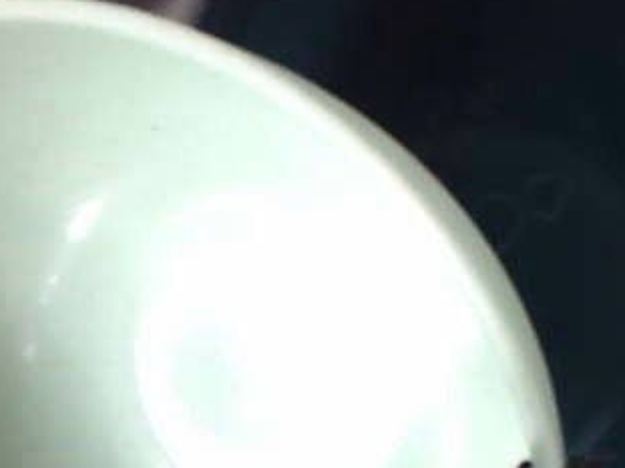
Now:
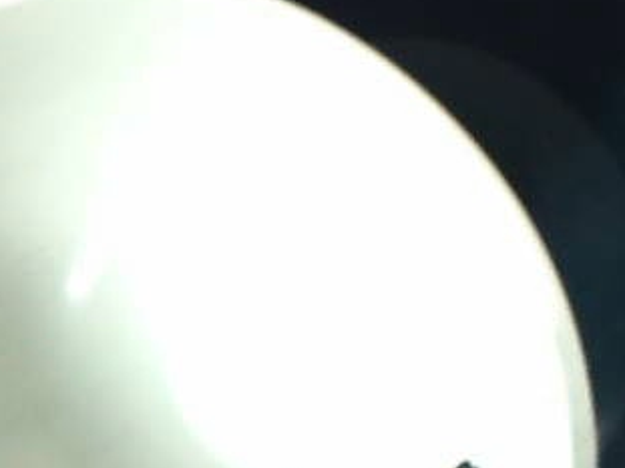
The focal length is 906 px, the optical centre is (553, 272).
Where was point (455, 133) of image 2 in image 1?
moved
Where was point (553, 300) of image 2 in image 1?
moved
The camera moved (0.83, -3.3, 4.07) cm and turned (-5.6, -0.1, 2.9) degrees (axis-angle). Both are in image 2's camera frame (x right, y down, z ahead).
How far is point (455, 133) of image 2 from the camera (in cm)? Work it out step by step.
In image 1: it moved, so can't triangulate
Depth ≈ 11.5 cm
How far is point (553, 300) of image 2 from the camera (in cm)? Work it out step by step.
In image 1: it moved, so can't triangulate
Depth ≈ 11.7 cm
